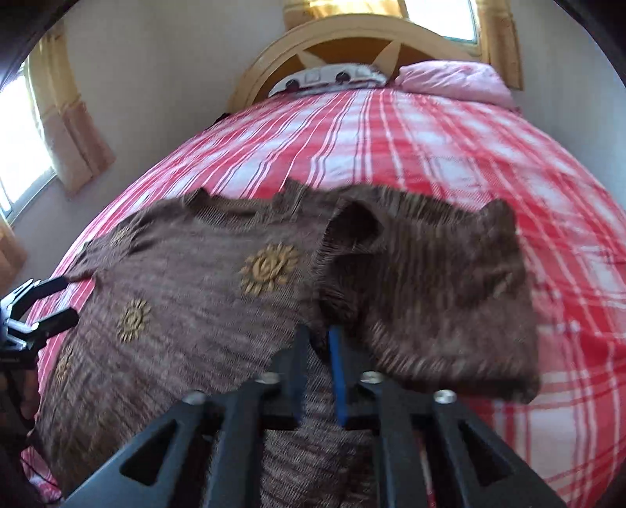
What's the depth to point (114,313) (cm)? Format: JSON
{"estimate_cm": 20.4}
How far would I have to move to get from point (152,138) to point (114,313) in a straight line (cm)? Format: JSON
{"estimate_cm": 180.7}
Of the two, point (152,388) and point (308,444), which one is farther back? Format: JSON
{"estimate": "point (152,388)"}
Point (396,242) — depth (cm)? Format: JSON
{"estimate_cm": 15.4}
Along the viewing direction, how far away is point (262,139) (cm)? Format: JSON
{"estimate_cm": 52.7}
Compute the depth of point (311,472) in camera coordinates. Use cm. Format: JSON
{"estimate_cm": 8.0}
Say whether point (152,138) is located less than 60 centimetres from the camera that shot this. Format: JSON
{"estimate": false}
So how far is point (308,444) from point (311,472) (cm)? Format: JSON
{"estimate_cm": 1.5}
